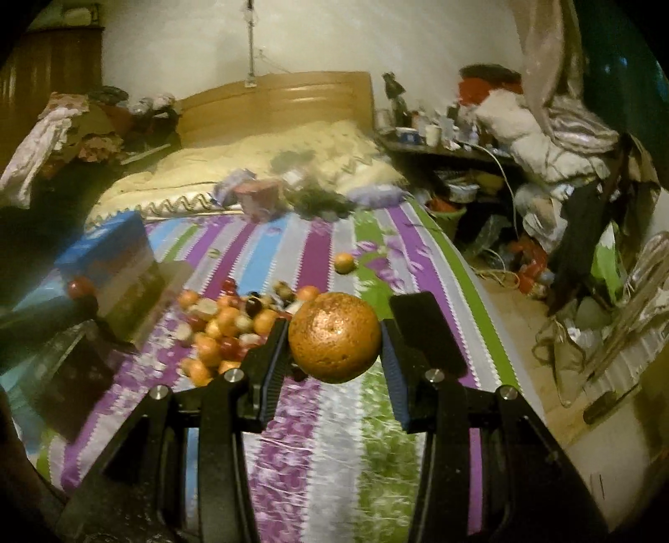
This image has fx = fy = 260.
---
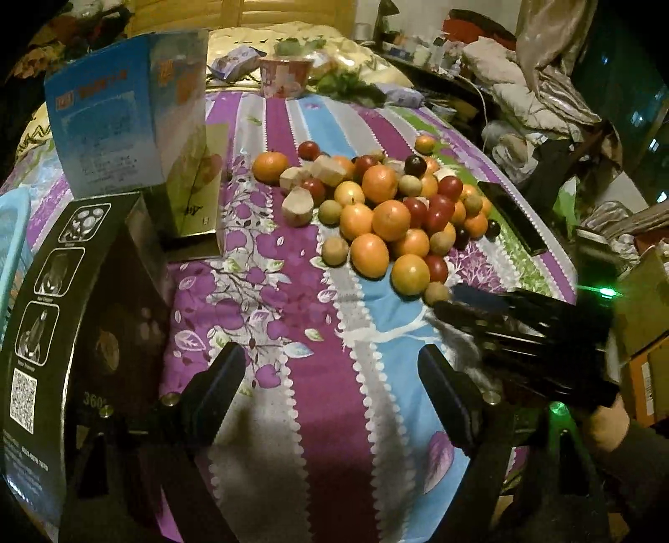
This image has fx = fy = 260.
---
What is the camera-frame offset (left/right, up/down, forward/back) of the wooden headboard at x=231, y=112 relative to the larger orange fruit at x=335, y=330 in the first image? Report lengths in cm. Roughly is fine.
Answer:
left by 70, up by 112 and forward by 138
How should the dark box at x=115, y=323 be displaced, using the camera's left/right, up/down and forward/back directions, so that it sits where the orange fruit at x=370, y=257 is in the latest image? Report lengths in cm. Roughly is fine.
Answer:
right by 14, up by 4 and forward by 13
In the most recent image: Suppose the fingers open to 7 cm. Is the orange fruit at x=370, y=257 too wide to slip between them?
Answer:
Nope.
